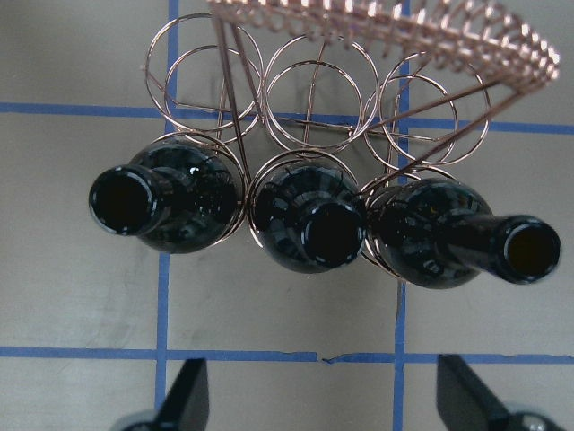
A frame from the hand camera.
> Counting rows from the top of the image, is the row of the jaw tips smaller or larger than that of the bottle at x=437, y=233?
larger
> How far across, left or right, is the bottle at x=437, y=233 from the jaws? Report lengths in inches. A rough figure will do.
right: 3 inches
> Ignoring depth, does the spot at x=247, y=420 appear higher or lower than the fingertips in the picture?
lower
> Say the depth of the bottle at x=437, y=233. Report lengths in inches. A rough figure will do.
about 9 inches
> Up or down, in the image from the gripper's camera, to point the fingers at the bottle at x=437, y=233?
up
